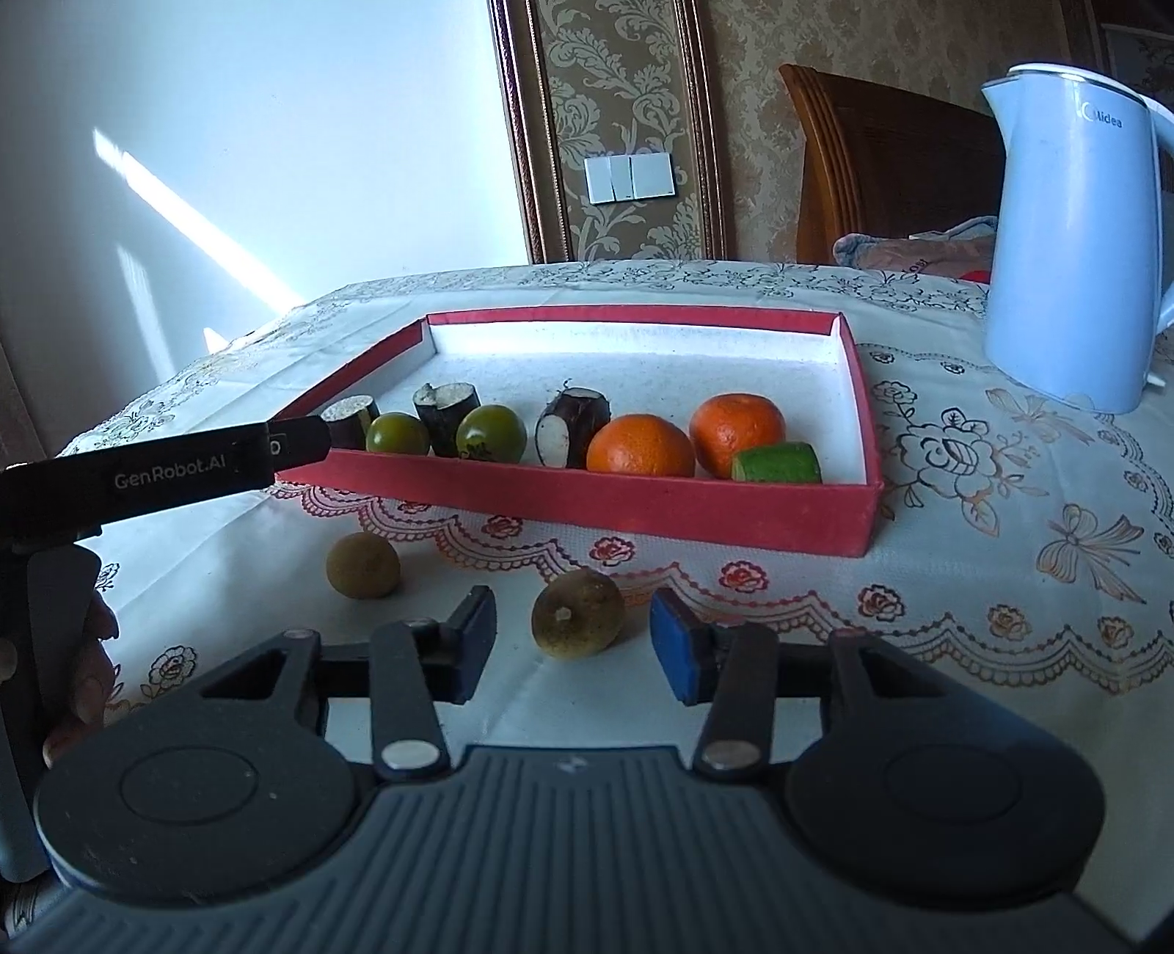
Input: Estimate the distance from the camera to the tray at (658, 359). Report lengths in meters. Format: JSON
Output: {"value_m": 0.360}
Input: Tell me how long the orange at (646, 445) is, end to end. Report lengths in meters. Format: JSON
Output: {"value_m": 0.039}
